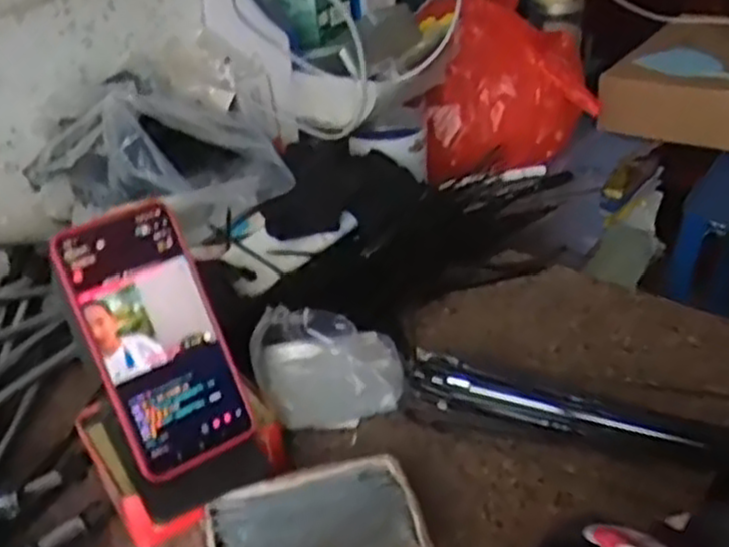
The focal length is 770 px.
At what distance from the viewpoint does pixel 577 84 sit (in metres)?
0.935

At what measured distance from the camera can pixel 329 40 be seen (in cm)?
91.0

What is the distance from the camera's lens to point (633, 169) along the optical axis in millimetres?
1195

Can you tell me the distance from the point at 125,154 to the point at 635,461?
19.48 inches

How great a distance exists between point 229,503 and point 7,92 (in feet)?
1.569

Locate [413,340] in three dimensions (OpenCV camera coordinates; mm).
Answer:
(42, 58, 670)

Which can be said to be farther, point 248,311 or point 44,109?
point 44,109

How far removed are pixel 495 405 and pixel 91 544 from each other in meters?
0.295

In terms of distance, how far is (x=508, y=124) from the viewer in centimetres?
93.9

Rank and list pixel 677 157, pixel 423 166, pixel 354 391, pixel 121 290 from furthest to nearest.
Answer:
1. pixel 677 157
2. pixel 423 166
3. pixel 354 391
4. pixel 121 290

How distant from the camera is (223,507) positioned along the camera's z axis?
491 mm

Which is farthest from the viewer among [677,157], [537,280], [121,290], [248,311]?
[677,157]

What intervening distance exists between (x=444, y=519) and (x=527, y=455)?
79 millimetres

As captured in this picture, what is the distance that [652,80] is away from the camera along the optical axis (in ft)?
3.474

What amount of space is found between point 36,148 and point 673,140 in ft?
2.706

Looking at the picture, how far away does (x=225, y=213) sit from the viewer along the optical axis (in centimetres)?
74.4

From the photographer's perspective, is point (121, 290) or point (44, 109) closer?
point (121, 290)

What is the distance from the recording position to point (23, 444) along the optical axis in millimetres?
605

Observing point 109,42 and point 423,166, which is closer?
point 109,42

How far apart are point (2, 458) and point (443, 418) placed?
343 mm

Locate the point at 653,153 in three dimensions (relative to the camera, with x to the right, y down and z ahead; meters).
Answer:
(0.424, -0.175, 1.129)

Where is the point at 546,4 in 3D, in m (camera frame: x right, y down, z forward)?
(0.282, -0.417, 1.193)

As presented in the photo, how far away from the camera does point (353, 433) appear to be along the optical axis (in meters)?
0.584
